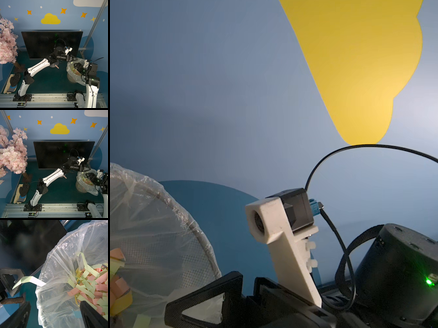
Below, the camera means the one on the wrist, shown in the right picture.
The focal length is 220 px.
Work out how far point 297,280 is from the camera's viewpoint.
Approx. 16.4 centimeters.
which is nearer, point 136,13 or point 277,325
Point 277,325.
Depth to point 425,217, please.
Approx. 55.8 centimeters.
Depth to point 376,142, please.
Approx. 45.6 centimeters.
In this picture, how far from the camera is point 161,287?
Approx. 28.3 centimeters.
